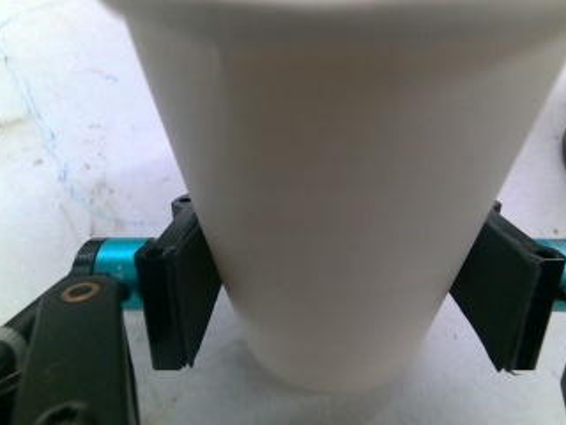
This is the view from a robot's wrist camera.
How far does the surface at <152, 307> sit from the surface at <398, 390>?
0.074 m.

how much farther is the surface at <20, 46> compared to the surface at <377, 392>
0.089 m.

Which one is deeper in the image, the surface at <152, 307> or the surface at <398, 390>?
The surface at <398, 390>.

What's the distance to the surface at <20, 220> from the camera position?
0.136 m.

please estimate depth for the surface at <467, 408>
0.106 m.

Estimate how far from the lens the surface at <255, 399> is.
0.105 m.

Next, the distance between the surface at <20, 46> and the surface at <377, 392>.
0.227 m.

